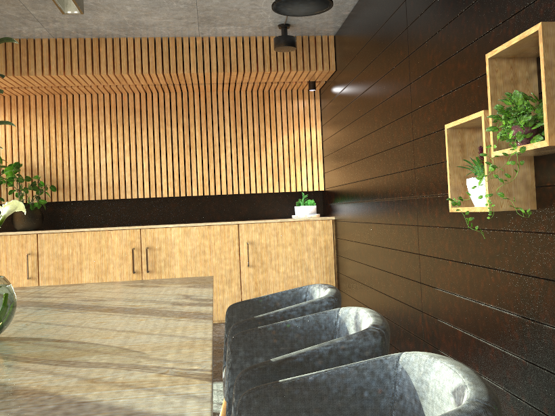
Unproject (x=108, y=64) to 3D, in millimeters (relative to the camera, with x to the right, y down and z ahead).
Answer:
(-1969, -1674, 6986)

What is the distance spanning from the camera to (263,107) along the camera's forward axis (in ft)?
27.9

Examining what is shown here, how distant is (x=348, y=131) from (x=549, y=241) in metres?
4.16

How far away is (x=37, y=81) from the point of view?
7.19 metres

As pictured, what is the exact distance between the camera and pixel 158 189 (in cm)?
815

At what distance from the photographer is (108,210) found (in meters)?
8.28

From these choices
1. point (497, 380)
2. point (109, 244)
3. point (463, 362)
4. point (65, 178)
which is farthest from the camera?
point (65, 178)

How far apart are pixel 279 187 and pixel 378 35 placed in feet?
11.5

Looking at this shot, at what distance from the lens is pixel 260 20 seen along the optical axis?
6.59 meters

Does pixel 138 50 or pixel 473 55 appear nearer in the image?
pixel 473 55

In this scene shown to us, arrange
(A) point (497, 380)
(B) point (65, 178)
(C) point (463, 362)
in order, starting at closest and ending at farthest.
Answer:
(A) point (497, 380), (C) point (463, 362), (B) point (65, 178)

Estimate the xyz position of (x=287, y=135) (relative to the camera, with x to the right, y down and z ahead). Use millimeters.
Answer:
(150, -1035, 8545)

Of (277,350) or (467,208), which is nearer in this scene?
(277,350)

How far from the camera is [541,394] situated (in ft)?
9.63

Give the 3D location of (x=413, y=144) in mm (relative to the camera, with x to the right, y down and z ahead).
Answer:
(1052, -491, 4602)

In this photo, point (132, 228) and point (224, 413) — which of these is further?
point (132, 228)

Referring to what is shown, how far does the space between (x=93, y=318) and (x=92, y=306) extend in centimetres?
43

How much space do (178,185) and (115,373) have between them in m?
6.52

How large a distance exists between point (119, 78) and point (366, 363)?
6.10 meters

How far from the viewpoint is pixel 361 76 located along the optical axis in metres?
6.10

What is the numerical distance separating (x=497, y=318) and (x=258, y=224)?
180 inches

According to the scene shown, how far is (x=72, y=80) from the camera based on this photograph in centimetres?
720

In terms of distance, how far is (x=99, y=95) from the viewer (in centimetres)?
809
